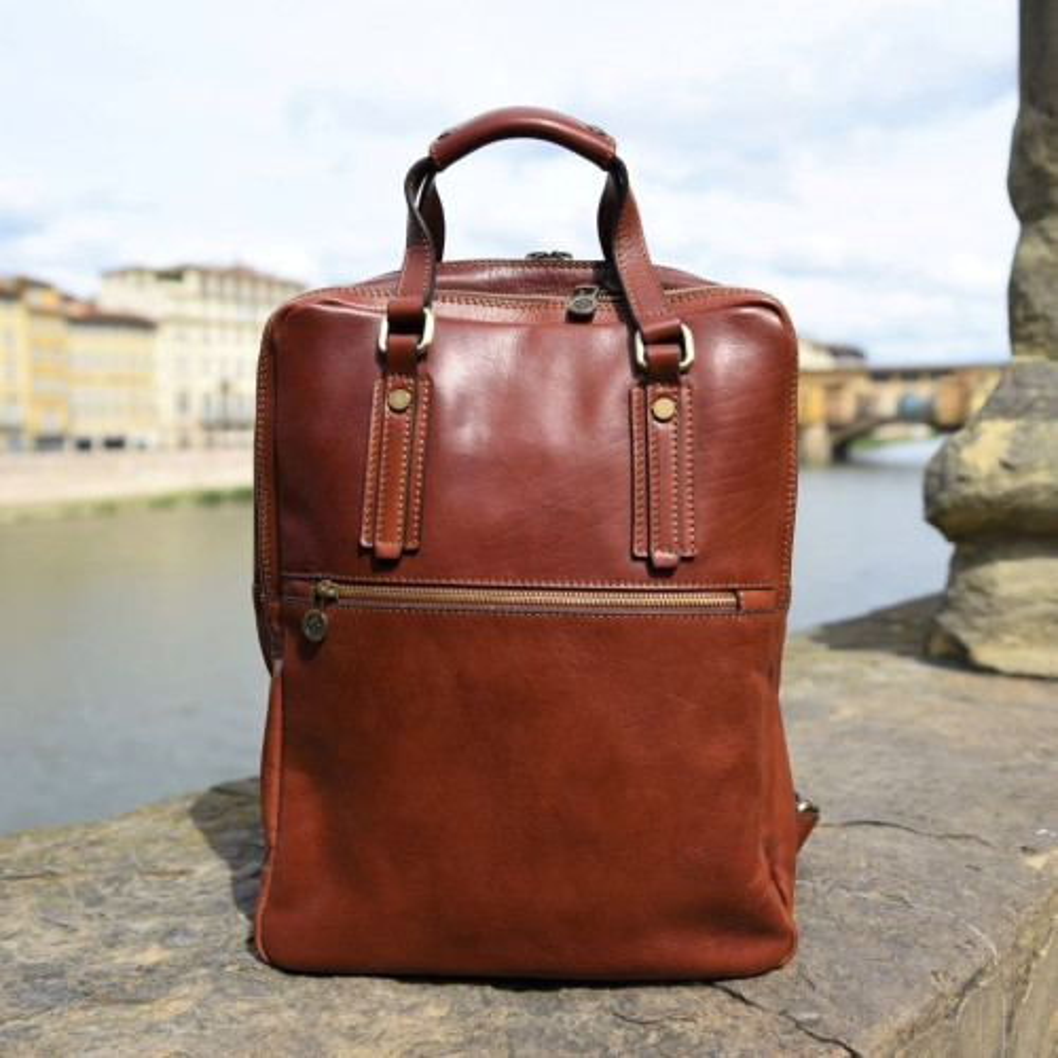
Q1. Is the gap between the camera and the brown leather backpack at (527, 610) smaller than 20 inches? Write 1 for yes and 0 for no.
A1. 0

Q2. Depth to the front zipper pocket at (521, 599), please. Give it in inches. Round it. Digits only.
A2. 36

Q3. Camera-to-surface at (718, 561) range in inches? Round it. Digits only.
A3. 37

Q4. How far back from the lens is the surface at (483, 379) in inches? Round it. Digits only.
A4. 37

Q5. depth of the surface at (422, 439)
Give it in inches. Round it. Digits only.
A5. 37

Q6. Distance from the surface at (716, 462) to the brown leather backpack at (527, 610) in inches? Round it. Digits only.
A6. 5

Q7. Using depth, how far is the front zipper pocket at (521, 599) from the surface at (422, 439) in inches? Round it. Digits only.
A7. 4

